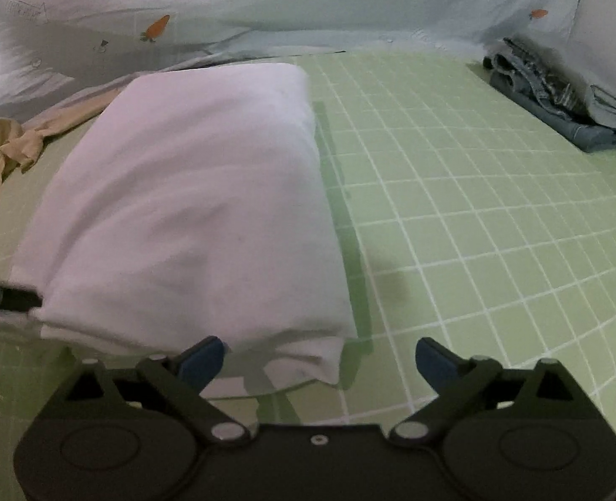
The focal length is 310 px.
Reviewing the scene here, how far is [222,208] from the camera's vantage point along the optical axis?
0.485ft

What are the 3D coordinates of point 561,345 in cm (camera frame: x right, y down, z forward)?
(18.2, 6.7, 16.3)

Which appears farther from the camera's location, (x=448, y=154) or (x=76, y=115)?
(x=76, y=115)

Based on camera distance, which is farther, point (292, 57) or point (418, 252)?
point (292, 57)

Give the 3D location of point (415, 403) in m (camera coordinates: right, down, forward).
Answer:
(0.060, 0.086, 0.153)

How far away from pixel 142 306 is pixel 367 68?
513 mm

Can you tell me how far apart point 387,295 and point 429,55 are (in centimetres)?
60.2

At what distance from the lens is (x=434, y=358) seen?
0.105 metres

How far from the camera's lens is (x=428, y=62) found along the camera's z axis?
509 millimetres

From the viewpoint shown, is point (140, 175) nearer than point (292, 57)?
Yes

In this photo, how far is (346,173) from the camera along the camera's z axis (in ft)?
0.915

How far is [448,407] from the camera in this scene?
5.8 cm

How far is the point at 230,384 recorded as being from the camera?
0.464 feet

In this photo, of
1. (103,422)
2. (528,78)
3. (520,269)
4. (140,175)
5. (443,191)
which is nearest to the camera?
(103,422)

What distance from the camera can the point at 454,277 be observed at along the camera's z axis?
205 mm

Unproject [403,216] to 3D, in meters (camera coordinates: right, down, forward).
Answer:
(0.076, -0.027, 0.242)

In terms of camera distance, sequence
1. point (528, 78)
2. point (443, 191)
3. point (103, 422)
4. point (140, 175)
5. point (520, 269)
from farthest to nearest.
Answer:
point (528, 78) → point (443, 191) → point (520, 269) → point (140, 175) → point (103, 422)

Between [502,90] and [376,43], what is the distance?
0.268m

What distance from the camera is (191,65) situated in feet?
1.573

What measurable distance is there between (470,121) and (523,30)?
0.386m

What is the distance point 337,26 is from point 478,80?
291 mm

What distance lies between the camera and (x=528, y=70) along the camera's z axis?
398 mm

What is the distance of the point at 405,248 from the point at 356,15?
1.722 feet
